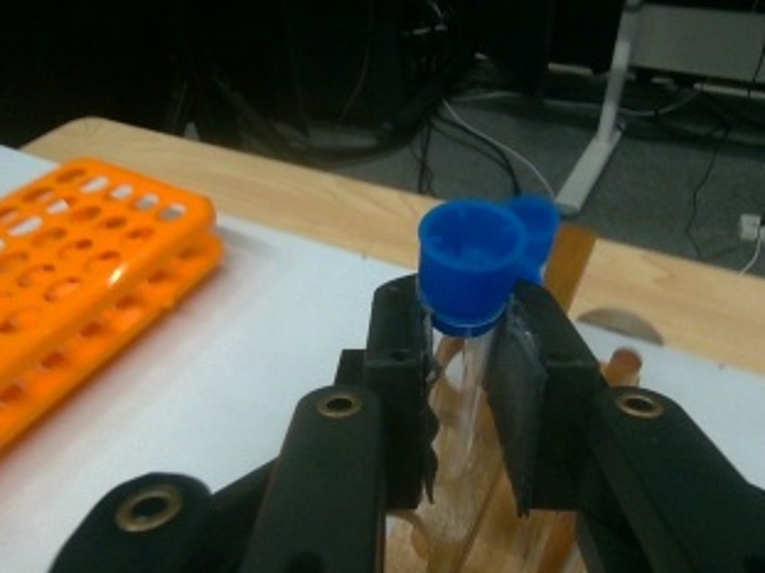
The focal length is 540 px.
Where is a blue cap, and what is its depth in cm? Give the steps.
Position in the image: (473, 234)
Endpoints: (471, 200), (471, 335)
Span in the image = 335 - 200 = 135 px
Real span ≈ 1.9 cm
Distance from the camera = focal length × real span / span in the image = 540 × 1.9 / 135 = 7.6 cm
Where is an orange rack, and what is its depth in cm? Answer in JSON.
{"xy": [23, 293], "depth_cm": 25.1}
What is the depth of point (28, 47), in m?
1.109
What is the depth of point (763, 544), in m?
0.045
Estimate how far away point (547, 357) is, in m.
0.068
